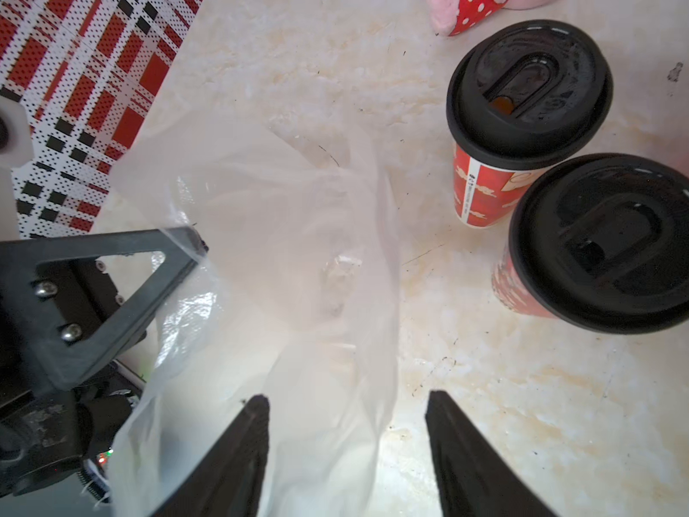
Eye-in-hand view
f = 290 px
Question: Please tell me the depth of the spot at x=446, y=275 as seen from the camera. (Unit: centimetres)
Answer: Looks like 33.0 cm.

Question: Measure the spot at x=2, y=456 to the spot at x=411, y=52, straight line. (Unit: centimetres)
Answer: Around 60.8 cm, point to point.

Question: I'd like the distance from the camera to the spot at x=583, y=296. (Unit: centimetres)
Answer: 13.6 cm or so.

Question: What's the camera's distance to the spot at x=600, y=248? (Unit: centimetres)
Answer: 13.6 cm.

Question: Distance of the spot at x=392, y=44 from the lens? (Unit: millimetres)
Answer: It's roughly 409 mm from the lens.

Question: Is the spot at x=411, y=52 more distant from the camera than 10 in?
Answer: Yes

